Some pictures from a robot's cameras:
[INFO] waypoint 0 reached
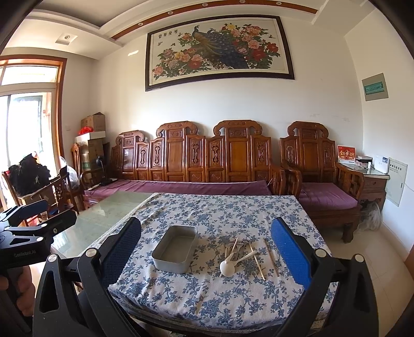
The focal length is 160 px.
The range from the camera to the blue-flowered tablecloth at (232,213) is 2.7 ft.
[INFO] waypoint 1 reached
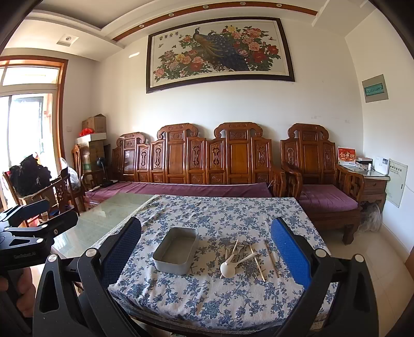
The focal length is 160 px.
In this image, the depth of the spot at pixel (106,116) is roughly 6.7 ft.
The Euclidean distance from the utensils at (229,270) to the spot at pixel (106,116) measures 8.5 ft.
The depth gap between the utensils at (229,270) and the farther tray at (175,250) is 0.5 ft.
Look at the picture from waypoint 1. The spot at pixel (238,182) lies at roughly 5.4 ft from the camera.
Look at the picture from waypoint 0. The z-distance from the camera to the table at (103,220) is 2.5 ft.
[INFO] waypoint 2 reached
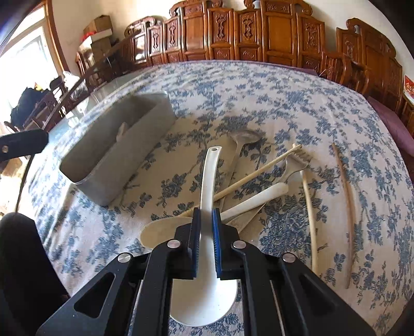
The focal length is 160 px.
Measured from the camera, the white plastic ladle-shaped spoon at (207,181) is 0.4 ft away.
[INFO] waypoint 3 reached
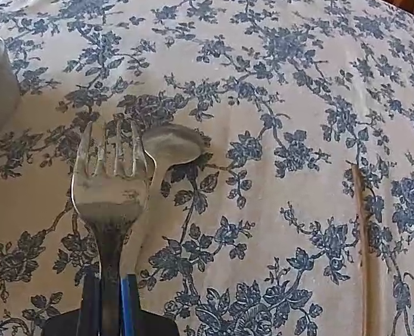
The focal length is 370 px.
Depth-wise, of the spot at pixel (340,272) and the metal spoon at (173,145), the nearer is the spot at pixel (340,272).
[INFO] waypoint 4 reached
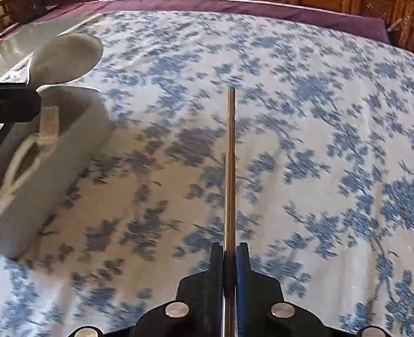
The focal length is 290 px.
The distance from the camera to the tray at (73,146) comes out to 0.9 ft.
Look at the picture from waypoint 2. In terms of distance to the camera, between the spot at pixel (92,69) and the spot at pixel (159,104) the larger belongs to the spot at pixel (92,69).
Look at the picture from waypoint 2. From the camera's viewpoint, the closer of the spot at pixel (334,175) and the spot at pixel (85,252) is the spot at pixel (85,252).
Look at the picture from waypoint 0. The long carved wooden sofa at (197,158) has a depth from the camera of 5.7 ft.
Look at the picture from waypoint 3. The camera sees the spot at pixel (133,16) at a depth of 1.2 ft.
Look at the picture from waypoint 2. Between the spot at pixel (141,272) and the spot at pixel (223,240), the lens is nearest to the spot at pixel (141,272).
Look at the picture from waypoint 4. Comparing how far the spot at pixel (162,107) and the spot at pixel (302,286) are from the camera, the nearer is the spot at pixel (302,286).
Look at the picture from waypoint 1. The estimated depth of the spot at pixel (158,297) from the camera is 1.1 ft.
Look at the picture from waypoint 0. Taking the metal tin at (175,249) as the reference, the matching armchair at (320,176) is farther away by 2.8 ft.
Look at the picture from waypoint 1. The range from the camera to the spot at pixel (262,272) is 1.4 ft.
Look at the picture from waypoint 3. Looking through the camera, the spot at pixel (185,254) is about 0.7 ft away.
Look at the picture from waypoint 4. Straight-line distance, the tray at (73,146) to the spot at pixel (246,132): 0.6 ft.
